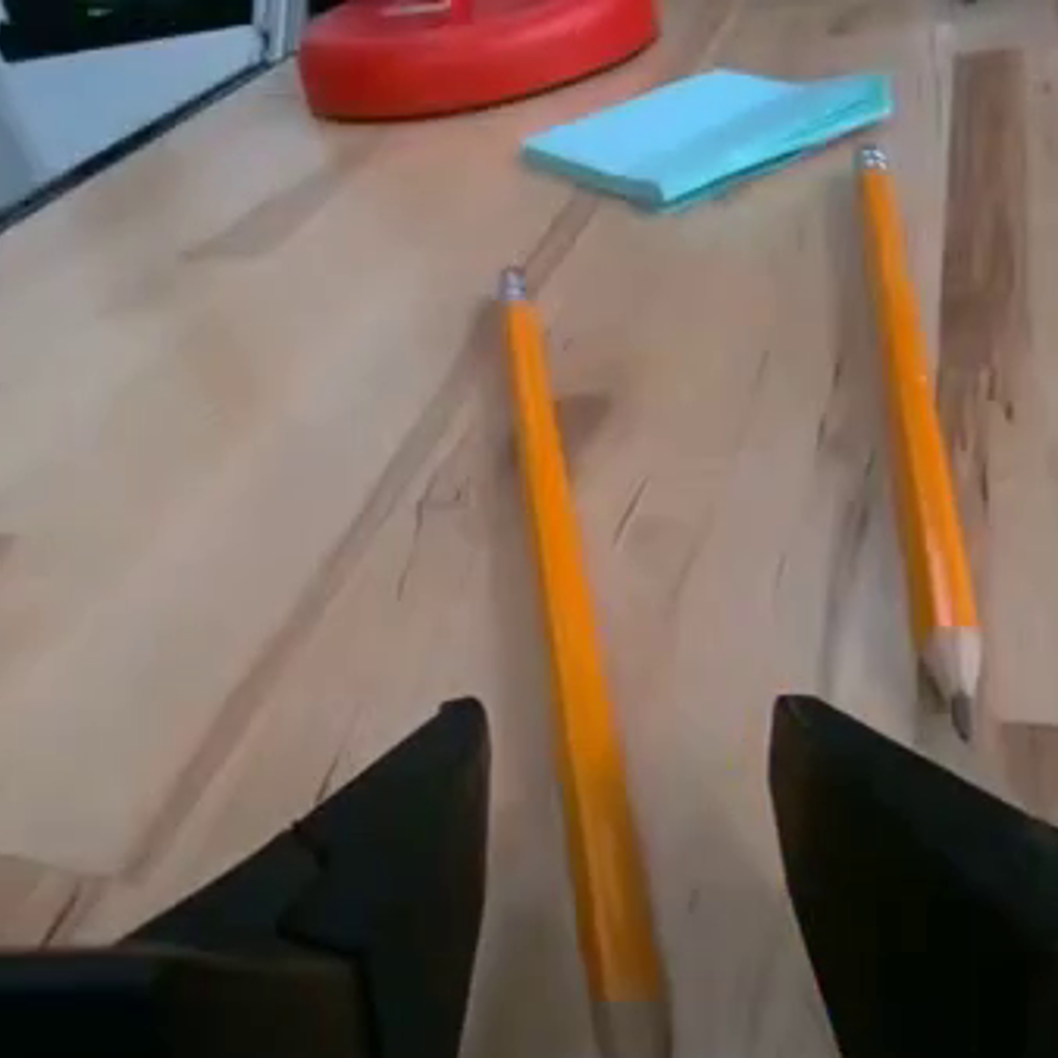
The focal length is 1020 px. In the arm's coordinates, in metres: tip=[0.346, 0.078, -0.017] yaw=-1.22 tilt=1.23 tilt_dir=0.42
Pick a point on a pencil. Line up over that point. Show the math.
Pencil: at (605, 862)
Going straight down, the gripper lands at: (675, 883)
Gap right in the image ≈ -0.009 m
Gap up in the image ≈ 0.002 m
Image right, in the arm's axes = (cos(yaw), sin(yaw)) = (cos(-1.22), sin(-1.22)) = (0.344, -0.939)
Image up, in the arm's axes = (-sin(yaw), cos(yaw)) = (0.939, 0.344)
Move = gap right × image right + gap up × image up = -0.009 × (0.344, -0.939) + 0.002 × (0.939, 0.344) = (-0.001, 0.009) m
New position = tip + move = (0.346, 0.078) + (-0.001, 0.009) = (0.345, 0.087) m
Length of the move = √((-0.001)² + 0.009²) = 0.009 m
Lined up already (within 0.02 m)? 0.009 < 0.02, so yes
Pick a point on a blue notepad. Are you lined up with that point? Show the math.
Blue notepad: at (718, 126)
Going straight down, the gripper lands at: (675, 883)
Gap right in the image ≈ 0.039 m
Gap up in the image ≈ 0.254 m
Image right, in the arm's axes = (cos(yaw), sin(yaw)) = (cos(-1.22), sin(-1.22)) = (0.344, -0.939)
Image up, in the arm's axes = (-sin(yaw), cos(yaw)) = (0.939, 0.344)
Move = gap right × image right + gap up × image up = 0.039 × (0.344, -0.939) + 0.254 × (0.939, 0.344) = (0.252, 0.051) m
New position = tip + move = (0.346, 0.078) + (0.252, 0.051) = (0.598, 0.129) m
Length of the move = √(0.252² + 0.051²) = 0.257 m
Lined up (within 0.02 m)? 0.257 ≥ 0.02, so no
